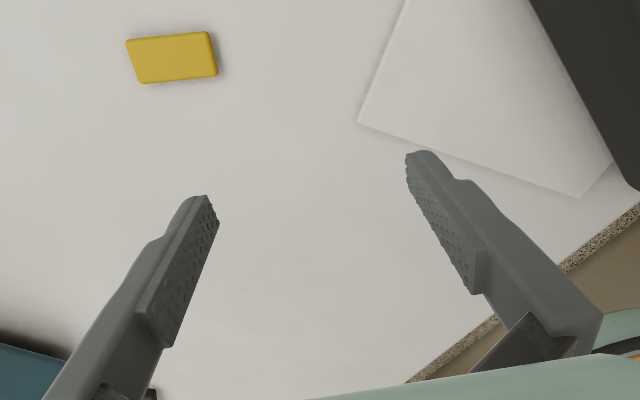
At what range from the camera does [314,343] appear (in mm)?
384

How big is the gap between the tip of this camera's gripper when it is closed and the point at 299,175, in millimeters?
138

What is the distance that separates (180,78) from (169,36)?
0.03m

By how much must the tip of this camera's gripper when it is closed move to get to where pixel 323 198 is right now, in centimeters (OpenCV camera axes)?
(0.8, 0.3, 14.9)

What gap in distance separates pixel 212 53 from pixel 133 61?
52 millimetres

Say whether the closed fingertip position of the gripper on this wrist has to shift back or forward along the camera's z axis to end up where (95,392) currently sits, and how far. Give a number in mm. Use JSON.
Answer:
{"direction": "back", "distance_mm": 69}

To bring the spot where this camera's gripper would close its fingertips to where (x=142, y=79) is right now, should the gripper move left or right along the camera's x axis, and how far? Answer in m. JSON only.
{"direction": "left", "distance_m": 0.115}

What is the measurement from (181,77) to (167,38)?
0.02 meters

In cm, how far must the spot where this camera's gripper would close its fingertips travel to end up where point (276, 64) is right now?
13.2

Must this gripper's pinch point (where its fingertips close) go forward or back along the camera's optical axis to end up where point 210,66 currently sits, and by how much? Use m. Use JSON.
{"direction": "forward", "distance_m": 0.084}

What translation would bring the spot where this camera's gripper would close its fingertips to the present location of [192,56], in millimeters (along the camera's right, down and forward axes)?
(-79, -91, 80)

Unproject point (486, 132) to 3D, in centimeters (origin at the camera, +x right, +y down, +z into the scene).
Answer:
(13.0, -5.3, 25.4)

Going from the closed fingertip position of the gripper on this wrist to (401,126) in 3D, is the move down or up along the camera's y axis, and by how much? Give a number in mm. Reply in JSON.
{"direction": "up", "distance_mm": 52}

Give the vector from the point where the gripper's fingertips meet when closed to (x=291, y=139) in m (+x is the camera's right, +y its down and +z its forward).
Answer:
(-0.018, -0.043, 0.121)

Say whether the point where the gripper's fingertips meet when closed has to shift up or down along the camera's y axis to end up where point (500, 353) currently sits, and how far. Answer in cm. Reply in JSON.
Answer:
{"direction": "down", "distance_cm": 3.1}

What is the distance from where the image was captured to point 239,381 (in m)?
0.42

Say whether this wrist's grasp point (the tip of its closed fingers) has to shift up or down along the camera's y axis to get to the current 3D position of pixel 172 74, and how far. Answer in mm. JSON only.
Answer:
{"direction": "up", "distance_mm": 81}

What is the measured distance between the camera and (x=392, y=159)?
26.8 centimetres

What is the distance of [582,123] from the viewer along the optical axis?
0.25 m

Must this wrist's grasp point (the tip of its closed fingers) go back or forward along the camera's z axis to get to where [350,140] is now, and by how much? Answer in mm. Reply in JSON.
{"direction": "forward", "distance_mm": 123}
